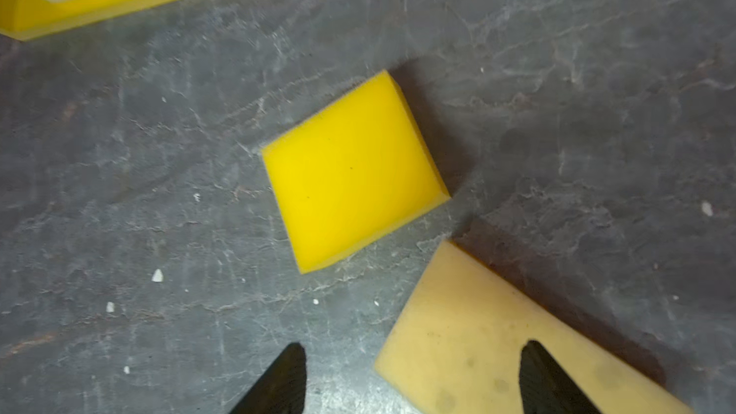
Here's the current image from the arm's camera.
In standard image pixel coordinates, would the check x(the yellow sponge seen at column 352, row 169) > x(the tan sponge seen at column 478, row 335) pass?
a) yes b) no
b
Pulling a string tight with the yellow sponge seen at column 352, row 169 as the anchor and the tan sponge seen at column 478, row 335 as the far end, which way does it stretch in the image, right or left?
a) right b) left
a
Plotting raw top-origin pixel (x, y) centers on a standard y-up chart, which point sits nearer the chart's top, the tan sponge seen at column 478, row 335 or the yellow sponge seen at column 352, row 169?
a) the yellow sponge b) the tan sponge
b
